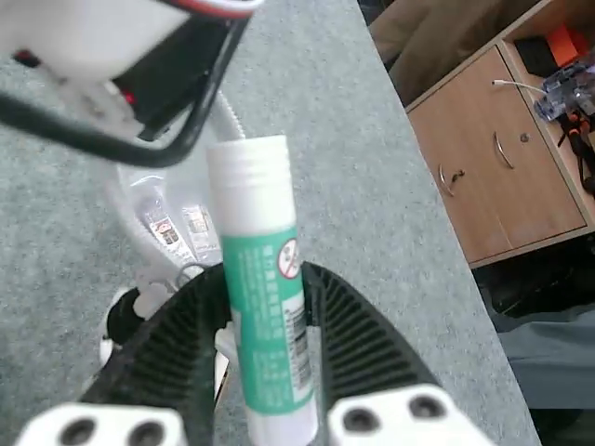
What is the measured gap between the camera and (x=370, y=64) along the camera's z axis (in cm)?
51.3

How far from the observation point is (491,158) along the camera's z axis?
42.32 inches

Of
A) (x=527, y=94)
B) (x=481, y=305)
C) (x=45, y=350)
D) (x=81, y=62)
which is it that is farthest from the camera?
(x=527, y=94)

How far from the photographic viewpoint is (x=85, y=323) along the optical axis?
0.894 ft

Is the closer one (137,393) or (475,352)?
(137,393)

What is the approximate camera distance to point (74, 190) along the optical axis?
29.5cm

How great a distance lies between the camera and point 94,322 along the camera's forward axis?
275 millimetres

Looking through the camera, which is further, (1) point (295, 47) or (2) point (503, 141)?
(2) point (503, 141)

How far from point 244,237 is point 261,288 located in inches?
0.59

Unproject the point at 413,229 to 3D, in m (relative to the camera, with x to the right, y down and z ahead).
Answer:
(0.130, 0.013, 0.456)

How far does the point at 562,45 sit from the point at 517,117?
9.26 inches

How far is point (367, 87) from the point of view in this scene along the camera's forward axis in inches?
19.48

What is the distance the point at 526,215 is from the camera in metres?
1.06

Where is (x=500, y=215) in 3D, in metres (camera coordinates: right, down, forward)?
(0.541, -0.007, 1.102)

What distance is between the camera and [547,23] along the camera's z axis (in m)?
0.98

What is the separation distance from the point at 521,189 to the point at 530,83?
25.0 centimetres

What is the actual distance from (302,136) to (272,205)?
317 millimetres

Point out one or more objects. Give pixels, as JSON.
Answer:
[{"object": "translucent pouch", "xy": [172, 224]}]
